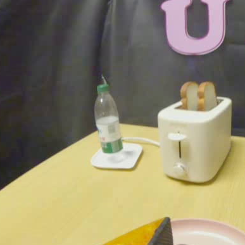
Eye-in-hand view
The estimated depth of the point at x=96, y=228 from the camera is 36 cm.
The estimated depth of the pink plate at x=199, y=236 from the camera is 27 cm.
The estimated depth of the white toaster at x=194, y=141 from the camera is 38 cm.
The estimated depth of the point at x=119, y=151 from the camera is 59 cm.
